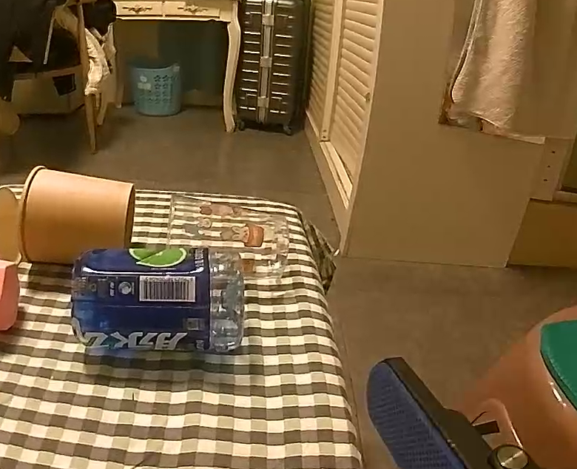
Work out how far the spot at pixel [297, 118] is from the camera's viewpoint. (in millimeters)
Approximately 2456mm.

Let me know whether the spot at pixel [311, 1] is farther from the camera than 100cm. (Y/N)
Y.

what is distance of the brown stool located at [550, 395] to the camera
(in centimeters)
Approximately 39.2cm.

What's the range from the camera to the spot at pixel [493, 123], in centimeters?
Approximately 116.9cm.

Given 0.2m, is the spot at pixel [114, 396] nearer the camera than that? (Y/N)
N.

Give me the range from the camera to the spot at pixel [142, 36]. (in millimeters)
Approximately 2381mm.

